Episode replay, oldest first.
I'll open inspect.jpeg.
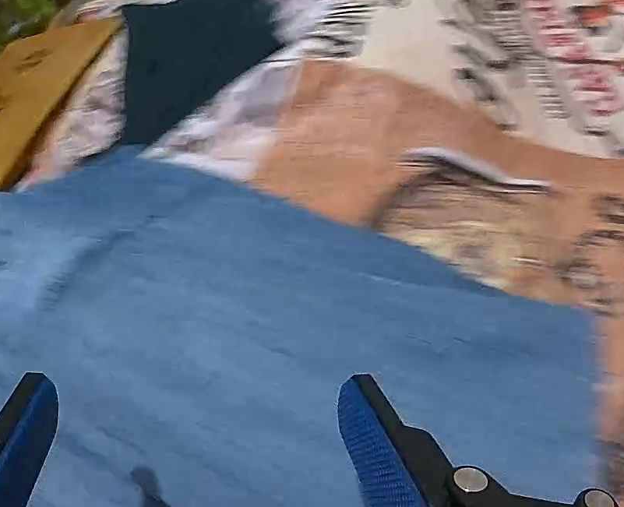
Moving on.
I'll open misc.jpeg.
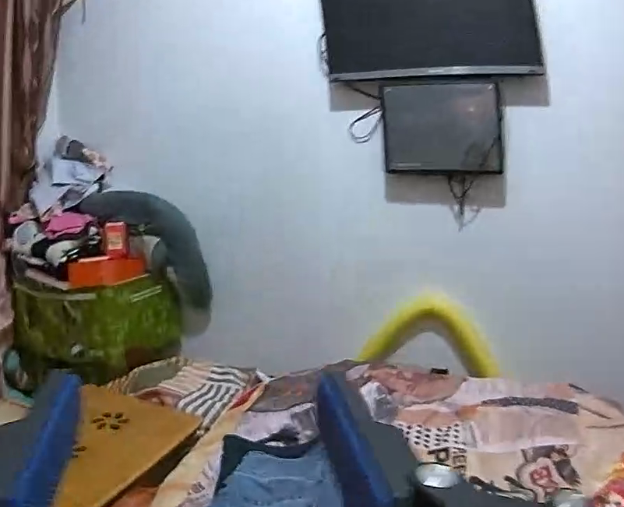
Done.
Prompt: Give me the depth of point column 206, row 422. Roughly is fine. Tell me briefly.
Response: 97 cm or so.

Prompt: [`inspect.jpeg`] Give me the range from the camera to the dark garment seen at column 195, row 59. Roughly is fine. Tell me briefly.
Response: Somewhere near 52 cm.

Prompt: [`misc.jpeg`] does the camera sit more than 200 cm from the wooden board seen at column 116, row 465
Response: No.

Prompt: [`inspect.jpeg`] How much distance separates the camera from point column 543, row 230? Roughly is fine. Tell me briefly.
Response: I'd say 30 cm.

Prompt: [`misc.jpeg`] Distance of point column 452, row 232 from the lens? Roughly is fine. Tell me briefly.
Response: Close to 158 cm.

